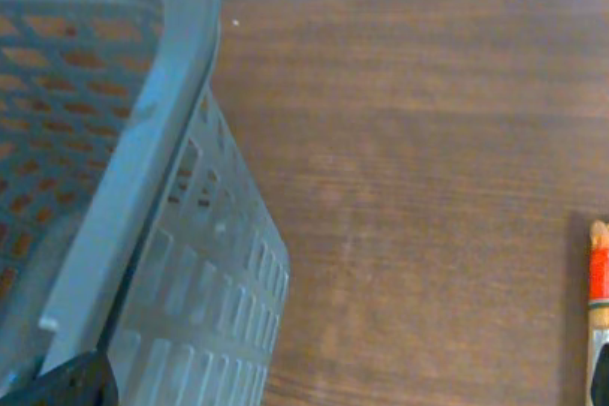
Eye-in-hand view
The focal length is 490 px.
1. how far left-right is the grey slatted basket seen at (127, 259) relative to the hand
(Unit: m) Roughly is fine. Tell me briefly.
0.06 metres left, more or less.
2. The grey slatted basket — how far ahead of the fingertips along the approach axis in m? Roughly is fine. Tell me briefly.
0.04 metres.
